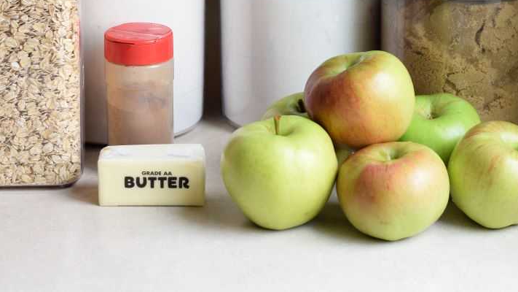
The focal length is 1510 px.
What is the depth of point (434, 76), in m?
1.233
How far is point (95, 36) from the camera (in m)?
1.264
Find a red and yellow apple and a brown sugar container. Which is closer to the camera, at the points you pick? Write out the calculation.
Red and yellow apple: pixel (393, 190), depth: about 109.4 cm
Brown sugar container: pixel (467, 12), depth: about 120.7 cm
Compare the depths: 109.4 < 120.7
Closer: red and yellow apple
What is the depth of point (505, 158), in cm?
110.9
